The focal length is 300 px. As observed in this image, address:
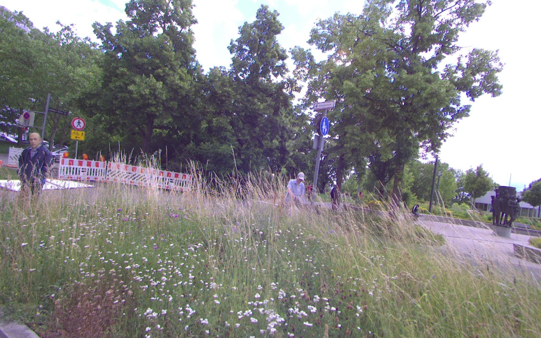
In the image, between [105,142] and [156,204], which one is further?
[105,142]

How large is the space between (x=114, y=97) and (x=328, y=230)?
49.4 ft

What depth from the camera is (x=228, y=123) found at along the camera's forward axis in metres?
17.2

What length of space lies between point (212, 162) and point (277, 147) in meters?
5.34

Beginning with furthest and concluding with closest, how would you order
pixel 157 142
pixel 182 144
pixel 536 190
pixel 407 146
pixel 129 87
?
pixel 536 190 > pixel 182 144 > pixel 157 142 > pixel 129 87 > pixel 407 146

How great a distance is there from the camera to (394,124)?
1122 centimetres

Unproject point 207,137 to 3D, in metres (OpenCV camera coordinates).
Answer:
(-3.69, -1.76, 17.52)

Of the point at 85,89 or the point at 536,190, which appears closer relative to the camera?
the point at 85,89

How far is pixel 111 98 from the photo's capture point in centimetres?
1624

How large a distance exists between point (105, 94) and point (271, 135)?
9.84 meters

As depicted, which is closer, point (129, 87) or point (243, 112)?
point (129, 87)

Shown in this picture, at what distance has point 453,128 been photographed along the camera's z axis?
80.9 ft

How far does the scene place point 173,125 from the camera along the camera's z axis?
17179 millimetres

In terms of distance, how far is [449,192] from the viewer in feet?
133

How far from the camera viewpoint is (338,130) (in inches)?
481

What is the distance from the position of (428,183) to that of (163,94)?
74.3 meters

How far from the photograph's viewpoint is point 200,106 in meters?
19.5

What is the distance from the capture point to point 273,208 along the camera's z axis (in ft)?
17.2

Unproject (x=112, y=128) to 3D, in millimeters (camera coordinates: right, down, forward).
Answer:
(-10857, -2683, 20644)

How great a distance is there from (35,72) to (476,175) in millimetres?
45856

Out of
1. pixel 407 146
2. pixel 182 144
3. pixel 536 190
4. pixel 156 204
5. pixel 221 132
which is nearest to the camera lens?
pixel 156 204

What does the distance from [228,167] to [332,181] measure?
110 ft

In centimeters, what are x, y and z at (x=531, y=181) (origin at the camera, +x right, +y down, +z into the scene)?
(2839, 134, 3152)
